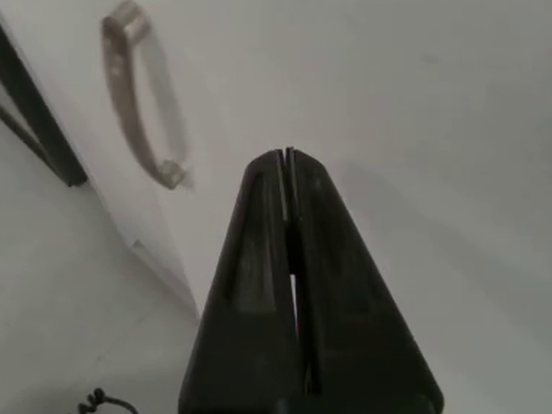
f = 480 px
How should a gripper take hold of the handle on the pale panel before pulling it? Firmly, around its middle
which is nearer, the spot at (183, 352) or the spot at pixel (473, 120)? the spot at pixel (473, 120)
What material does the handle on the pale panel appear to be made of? Metal
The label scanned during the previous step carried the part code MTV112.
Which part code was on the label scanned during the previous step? MTV112
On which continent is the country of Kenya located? Kenya is located in Africa.
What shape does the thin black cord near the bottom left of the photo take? Coiled, like a spiral
